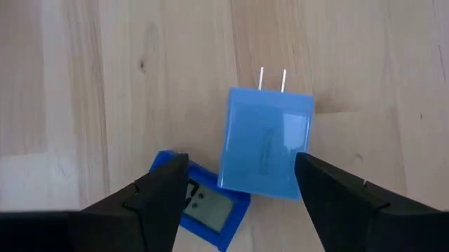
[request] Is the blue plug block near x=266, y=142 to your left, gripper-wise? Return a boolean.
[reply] false
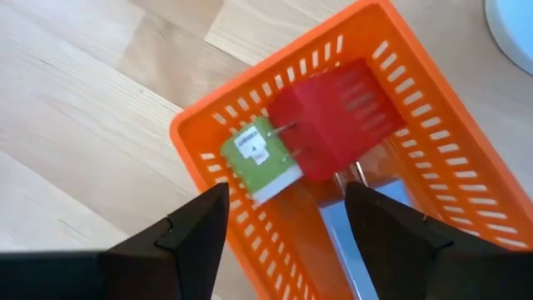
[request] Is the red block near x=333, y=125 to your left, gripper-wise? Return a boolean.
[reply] false
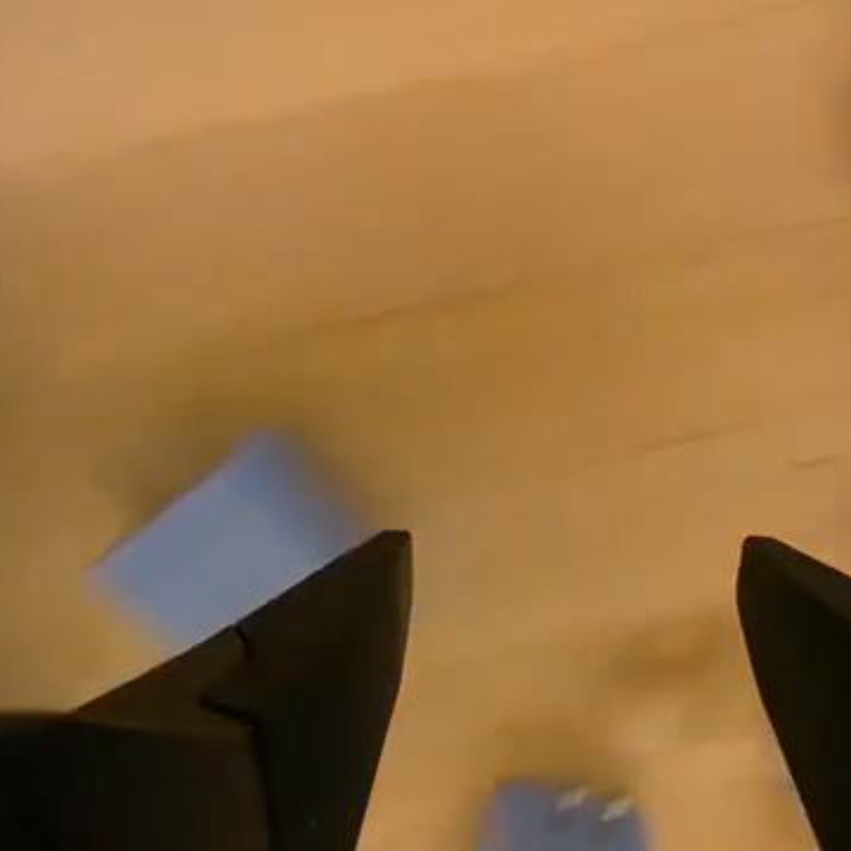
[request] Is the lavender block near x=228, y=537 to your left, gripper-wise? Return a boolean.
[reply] true
